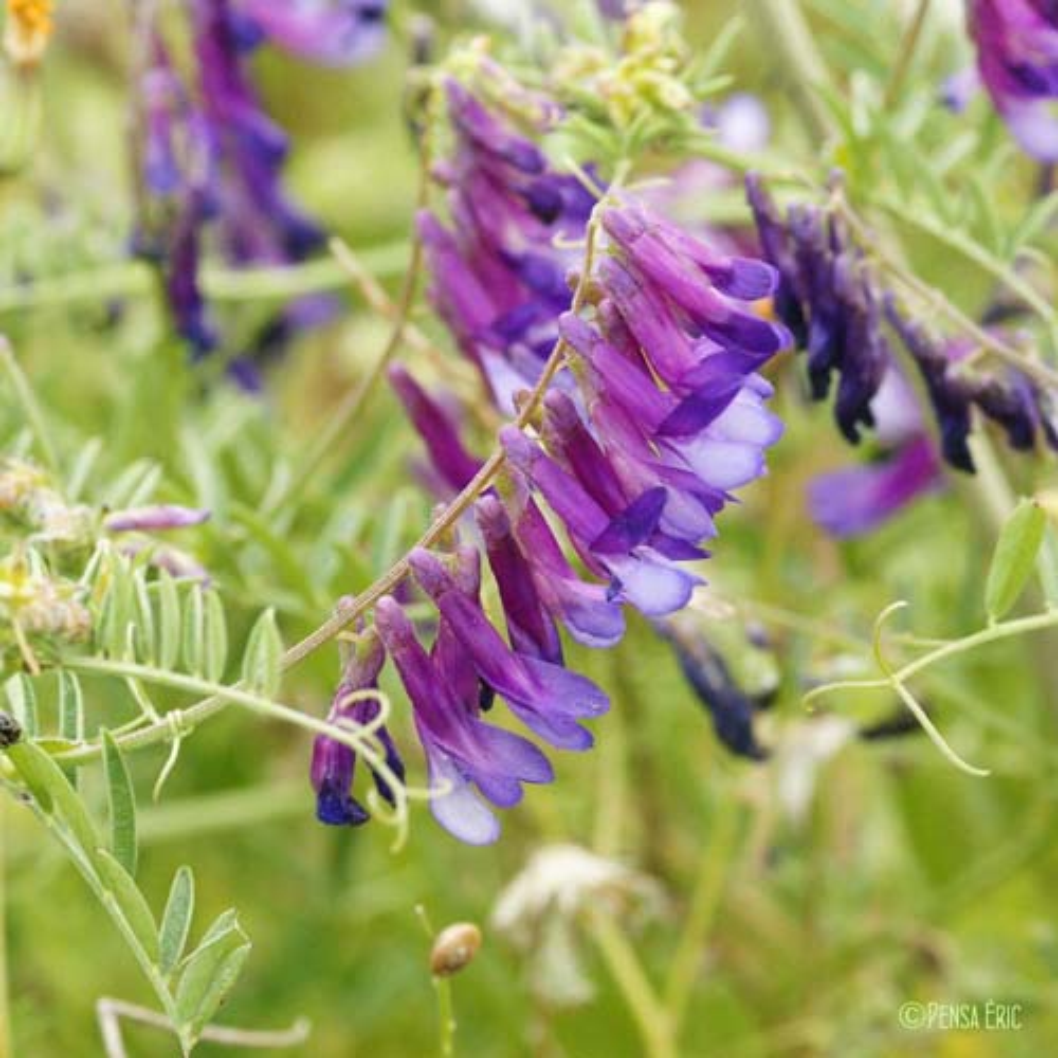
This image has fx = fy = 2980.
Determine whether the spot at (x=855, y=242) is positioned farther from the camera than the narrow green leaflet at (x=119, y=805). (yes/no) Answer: yes
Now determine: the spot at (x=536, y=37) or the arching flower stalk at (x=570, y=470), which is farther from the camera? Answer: spot at (x=536, y=37)
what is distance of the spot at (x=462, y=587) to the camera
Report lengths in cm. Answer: 19.8
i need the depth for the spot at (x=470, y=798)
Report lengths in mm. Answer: 195
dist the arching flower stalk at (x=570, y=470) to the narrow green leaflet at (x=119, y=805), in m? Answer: 0.037
